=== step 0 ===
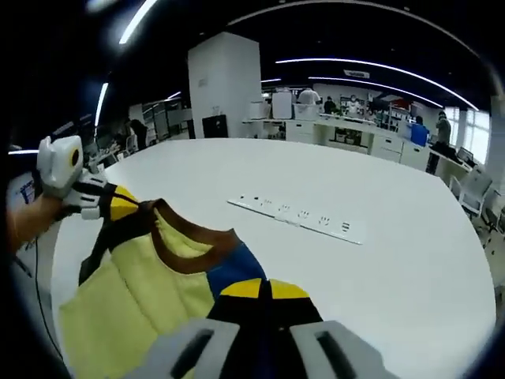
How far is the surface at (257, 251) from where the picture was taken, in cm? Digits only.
25.0

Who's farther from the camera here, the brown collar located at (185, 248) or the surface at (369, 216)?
surface at (369, 216)

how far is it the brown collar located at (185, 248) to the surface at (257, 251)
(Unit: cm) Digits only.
11.4

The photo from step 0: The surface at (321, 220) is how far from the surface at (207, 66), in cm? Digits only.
310.6

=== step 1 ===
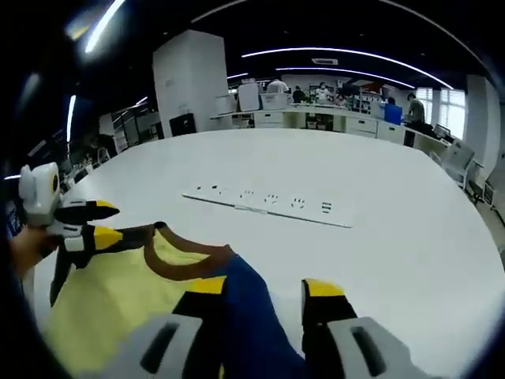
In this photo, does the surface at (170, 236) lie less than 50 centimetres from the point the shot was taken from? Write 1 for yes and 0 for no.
1

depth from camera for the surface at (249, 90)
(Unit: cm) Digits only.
181.9

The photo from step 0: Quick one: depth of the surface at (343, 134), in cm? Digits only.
386.4

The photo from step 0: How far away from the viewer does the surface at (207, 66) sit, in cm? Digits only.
203.7

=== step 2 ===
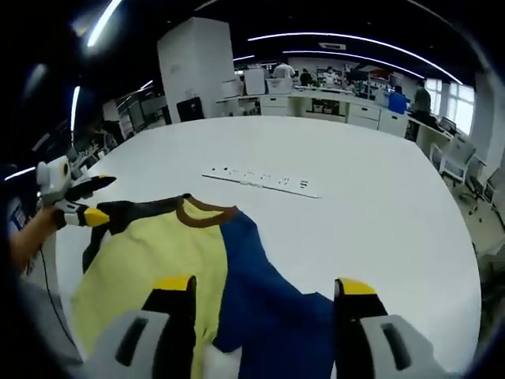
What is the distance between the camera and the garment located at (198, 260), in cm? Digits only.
21.9

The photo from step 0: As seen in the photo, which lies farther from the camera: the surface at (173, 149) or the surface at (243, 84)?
surface at (243, 84)

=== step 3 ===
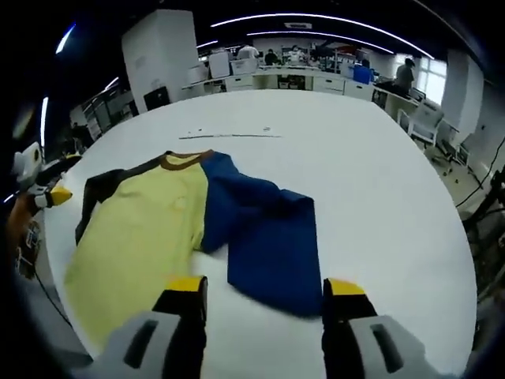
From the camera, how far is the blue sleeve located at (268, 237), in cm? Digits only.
18.6

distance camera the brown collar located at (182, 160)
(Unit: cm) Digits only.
31.8

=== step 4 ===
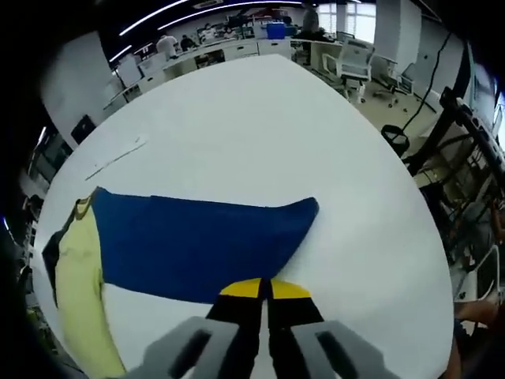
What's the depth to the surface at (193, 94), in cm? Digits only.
38.6

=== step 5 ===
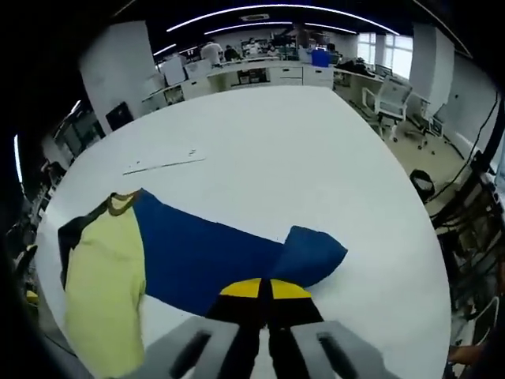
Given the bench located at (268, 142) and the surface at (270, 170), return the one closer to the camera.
surface at (270, 170)

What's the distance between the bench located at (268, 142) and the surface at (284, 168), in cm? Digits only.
9.4

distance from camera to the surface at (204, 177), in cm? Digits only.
30.2

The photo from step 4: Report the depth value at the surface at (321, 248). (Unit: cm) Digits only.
14.7

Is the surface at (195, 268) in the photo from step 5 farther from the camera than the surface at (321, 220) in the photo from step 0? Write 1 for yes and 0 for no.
0

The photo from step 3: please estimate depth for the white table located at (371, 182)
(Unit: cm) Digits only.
24.3

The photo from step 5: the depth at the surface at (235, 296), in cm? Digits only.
8.2

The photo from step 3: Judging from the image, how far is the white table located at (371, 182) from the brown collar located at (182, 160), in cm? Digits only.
37.2

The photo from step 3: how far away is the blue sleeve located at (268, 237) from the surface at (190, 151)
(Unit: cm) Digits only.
29.4

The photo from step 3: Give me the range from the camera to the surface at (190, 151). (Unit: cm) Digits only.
35.7

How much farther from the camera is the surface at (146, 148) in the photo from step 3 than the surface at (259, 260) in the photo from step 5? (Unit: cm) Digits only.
22.5

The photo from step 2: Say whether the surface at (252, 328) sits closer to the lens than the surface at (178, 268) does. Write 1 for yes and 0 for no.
1

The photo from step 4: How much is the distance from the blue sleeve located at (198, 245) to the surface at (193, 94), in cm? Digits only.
44.9

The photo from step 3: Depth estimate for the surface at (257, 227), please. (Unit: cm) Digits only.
19.6

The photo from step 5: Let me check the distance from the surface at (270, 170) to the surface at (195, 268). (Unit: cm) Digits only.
20.3

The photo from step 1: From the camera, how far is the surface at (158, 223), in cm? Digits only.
21.9

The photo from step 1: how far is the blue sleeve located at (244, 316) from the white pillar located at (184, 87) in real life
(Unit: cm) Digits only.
287.3

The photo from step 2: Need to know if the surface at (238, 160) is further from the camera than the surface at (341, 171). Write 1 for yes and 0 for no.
1

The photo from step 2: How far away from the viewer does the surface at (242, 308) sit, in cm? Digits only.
15.4

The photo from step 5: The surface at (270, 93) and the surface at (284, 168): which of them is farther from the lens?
surface at (270, 93)

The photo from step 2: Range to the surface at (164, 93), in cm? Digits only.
224.4

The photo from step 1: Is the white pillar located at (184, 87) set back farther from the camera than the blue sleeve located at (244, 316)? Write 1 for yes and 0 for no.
1

